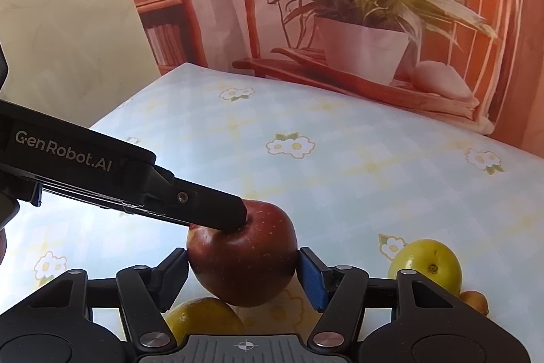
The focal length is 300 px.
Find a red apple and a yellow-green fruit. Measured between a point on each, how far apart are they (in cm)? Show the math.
Red apple: pixel (248, 265), depth: about 12.5 cm
Yellow-green fruit: pixel (208, 315), depth: about 13.5 cm
Gap across the image: about 3.5 cm
Depth gap = 13.5 - 12.5 = 1.0 cm
Total distance = sqrt(gap across the image^2 + depth gap^2) = sqrt(3.5^2 + 1.0^2) = 3.6 cm
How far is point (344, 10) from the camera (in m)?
0.337
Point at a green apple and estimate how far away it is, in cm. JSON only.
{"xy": [430, 258], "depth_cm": 13.1}
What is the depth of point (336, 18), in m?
0.355
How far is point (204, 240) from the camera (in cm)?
13.2
